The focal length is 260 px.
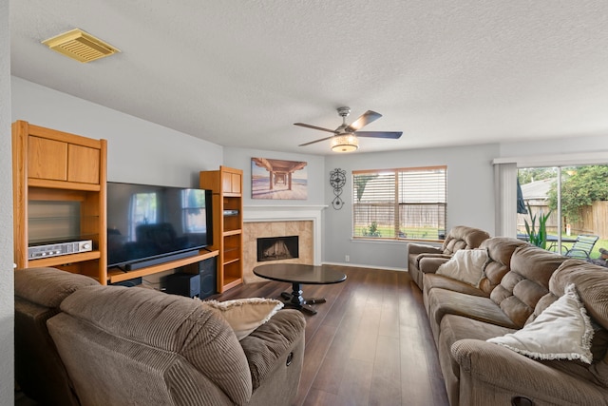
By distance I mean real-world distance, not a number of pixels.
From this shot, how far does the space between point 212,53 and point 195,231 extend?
2.40m

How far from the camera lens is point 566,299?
55.7 inches

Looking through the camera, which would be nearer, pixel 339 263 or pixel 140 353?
pixel 140 353

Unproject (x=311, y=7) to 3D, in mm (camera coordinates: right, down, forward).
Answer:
(38, -1056, 1379)

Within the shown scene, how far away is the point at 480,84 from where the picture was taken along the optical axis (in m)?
2.27

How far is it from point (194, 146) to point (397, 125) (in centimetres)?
302

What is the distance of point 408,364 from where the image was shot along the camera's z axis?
6.89 ft

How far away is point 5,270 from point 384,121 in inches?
132

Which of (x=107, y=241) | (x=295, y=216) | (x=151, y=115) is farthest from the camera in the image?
(x=295, y=216)

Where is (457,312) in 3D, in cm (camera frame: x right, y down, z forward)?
(125, 89, 208)

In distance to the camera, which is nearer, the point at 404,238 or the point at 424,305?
the point at 424,305

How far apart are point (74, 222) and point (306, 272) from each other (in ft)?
8.19

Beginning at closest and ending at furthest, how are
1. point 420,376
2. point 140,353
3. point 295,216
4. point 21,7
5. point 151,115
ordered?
1. point 140,353
2. point 21,7
3. point 420,376
4. point 151,115
5. point 295,216

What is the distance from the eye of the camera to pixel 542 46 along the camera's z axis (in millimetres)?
1710

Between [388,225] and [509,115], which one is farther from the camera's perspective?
[388,225]

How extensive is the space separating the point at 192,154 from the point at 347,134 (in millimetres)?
2530

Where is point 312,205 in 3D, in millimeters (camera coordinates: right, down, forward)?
(164, 58, 5180)

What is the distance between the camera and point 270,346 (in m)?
1.29

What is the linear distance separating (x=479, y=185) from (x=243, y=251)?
4.34m

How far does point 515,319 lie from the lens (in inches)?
75.2

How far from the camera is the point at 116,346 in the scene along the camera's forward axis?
0.83m

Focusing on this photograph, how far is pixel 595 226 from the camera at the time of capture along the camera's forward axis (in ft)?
13.4

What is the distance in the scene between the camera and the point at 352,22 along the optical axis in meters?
1.49
